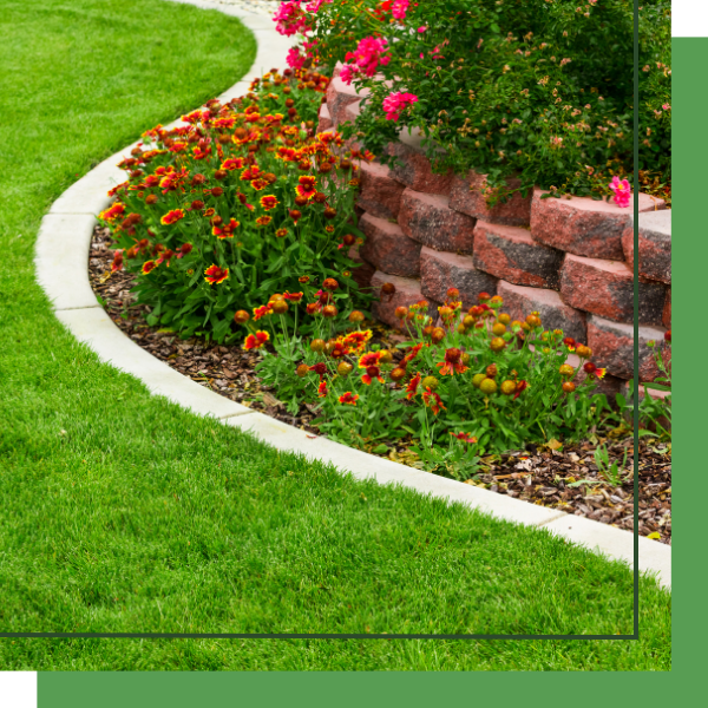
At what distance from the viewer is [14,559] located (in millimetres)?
2795

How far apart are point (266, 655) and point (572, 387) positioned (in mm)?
1534

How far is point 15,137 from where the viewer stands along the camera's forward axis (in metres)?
6.45

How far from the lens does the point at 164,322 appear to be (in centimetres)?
444

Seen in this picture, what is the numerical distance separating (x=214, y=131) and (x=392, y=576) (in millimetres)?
2919

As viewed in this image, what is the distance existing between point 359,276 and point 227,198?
0.80 m

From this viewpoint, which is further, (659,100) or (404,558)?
(659,100)

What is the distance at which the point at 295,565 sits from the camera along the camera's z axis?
107 inches

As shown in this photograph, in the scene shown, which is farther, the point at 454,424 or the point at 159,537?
the point at 454,424

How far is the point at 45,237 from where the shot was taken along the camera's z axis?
17.2ft

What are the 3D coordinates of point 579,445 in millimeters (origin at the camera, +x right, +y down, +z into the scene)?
(868, 351, 3484)

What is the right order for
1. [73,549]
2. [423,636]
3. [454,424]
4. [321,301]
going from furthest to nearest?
[321,301]
[454,424]
[73,549]
[423,636]

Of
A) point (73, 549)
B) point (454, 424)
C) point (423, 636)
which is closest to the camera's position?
point (423, 636)

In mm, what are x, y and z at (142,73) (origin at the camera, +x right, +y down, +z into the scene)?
(-1794, -2373, 7680)

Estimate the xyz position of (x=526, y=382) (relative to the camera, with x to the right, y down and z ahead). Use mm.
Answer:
(651, 109, 3414)

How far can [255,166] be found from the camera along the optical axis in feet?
14.1

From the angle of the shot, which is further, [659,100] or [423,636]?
[659,100]

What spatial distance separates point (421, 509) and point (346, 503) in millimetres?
252

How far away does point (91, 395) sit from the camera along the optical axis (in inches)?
146

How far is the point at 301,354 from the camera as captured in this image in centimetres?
402

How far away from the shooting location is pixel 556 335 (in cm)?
351

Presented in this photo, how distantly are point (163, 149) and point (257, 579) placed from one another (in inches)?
117

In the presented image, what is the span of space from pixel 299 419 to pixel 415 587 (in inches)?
48.8
